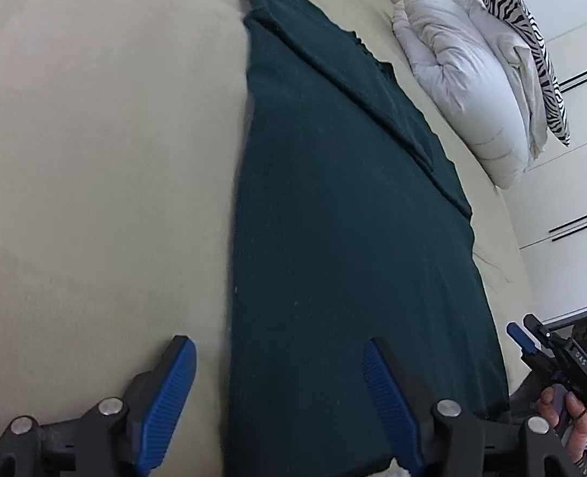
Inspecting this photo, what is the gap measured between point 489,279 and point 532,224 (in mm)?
1654

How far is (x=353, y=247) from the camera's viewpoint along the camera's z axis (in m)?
0.23

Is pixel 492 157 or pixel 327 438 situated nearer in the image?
pixel 327 438

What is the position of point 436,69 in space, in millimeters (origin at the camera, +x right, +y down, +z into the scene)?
(401, -472, 775)

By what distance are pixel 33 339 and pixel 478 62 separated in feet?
3.23

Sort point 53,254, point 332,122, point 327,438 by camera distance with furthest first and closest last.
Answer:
point 332,122 → point 327,438 → point 53,254

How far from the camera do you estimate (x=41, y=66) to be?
0.358ft

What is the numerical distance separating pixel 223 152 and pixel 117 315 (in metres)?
0.10

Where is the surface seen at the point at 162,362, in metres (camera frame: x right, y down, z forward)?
(-0.042, 0.040, 0.096)

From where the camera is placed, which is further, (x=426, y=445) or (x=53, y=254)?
(x=53, y=254)

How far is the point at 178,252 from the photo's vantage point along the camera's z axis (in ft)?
0.45

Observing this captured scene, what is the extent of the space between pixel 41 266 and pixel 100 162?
0.170ft

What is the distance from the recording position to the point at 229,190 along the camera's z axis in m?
0.17

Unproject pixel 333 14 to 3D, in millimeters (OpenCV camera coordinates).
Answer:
(71, -380, 468)

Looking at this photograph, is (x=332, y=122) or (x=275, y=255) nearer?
(x=275, y=255)

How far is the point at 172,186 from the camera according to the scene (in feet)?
0.48

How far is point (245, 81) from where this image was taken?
21.4cm

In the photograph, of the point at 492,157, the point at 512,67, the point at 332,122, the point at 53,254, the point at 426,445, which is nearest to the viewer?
the point at 426,445

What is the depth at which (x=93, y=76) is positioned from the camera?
0.426 feet

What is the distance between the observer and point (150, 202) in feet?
0.44

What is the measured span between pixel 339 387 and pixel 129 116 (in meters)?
0.18

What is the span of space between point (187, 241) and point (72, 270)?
2.09 inches

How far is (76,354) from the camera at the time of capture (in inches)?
3.60
